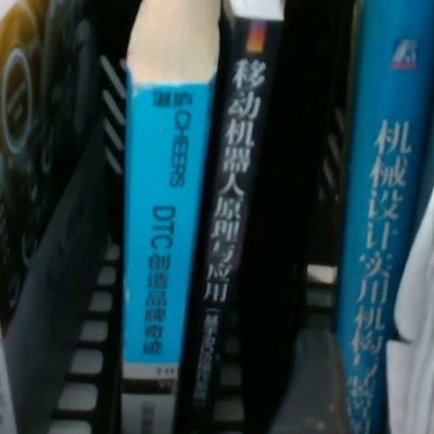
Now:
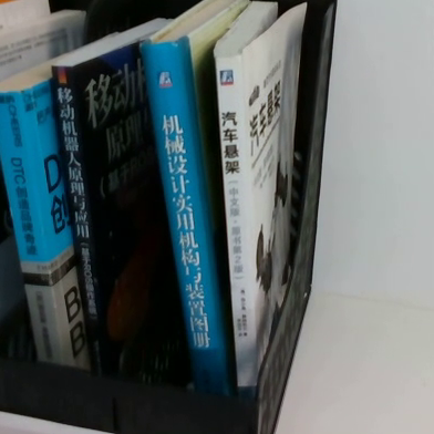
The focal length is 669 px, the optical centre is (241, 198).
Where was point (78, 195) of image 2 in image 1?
[223, 240]
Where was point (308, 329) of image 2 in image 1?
hidden
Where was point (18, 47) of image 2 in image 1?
out of view
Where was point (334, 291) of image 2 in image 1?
hidden
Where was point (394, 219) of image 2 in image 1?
out of view
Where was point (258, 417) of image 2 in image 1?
out of view
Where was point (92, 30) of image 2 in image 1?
out of view
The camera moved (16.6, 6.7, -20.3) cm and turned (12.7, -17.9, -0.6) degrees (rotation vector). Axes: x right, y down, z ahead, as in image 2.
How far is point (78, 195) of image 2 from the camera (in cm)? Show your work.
Same point in image 1: (223, 240)
Lens distortion: small
Corrected for the turn = (223, 240) rotated by (-12.7, 17.9, 0.6) degrees = (441, 401)
Disparity in x = 441 - 78 = 363 px
Pixels from centre = 441 - 241 = 200 px
Depth = (focal length * move right - pixels from centre * move ahead) / disparity = (669 * 16.6 - 200 * (-20.3)) / 363 = (11105.4 - (-4060)) / 363 = 15165.4 / 363 = 41.8 cm
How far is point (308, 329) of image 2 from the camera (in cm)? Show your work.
Same point in image 1: hidden, so can't triangulate
Estimated depth ~ 58.0 cm
